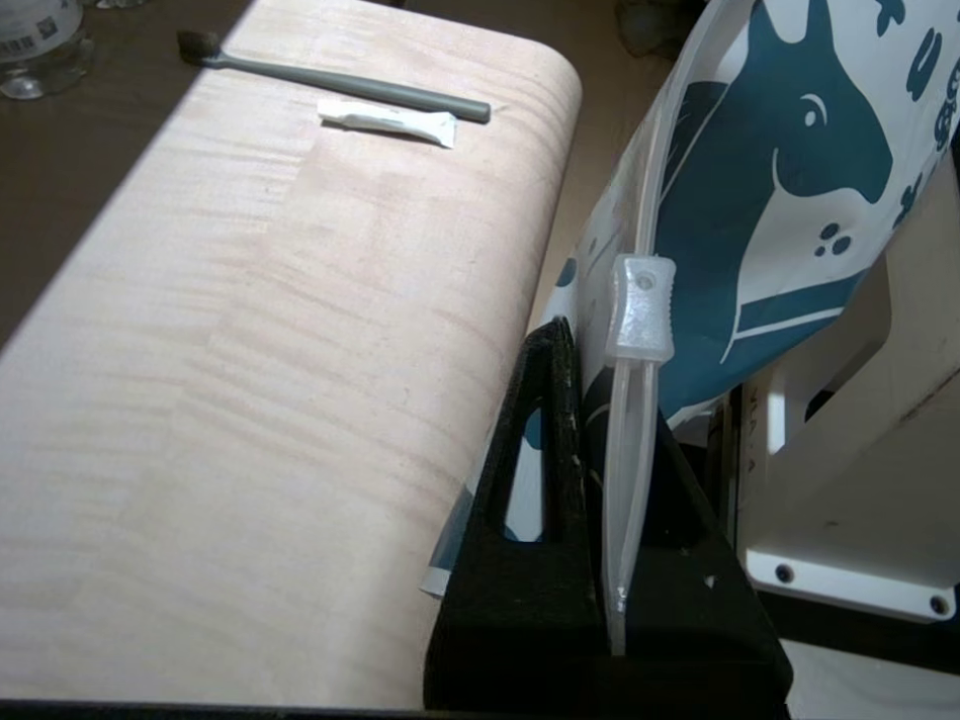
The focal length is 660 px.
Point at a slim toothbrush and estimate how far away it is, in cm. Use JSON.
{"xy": [343, 84], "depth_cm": 36.6}
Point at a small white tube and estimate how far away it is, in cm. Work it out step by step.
Pixel: (388, 120)
Edges: (318, 105), (455, 131)
Size in the image = √((455 − 318)² + (131 − 105)²) = 139 px
True size ≈ 7.5 cm
Depth = focal length × true size / size in the image = 660 × 7.5 / 139 = 35.6 cm
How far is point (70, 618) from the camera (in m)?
0.227
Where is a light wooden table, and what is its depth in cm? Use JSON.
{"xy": [222, 396], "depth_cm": 27.4}
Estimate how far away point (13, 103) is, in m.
0.340
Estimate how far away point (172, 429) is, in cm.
26.4
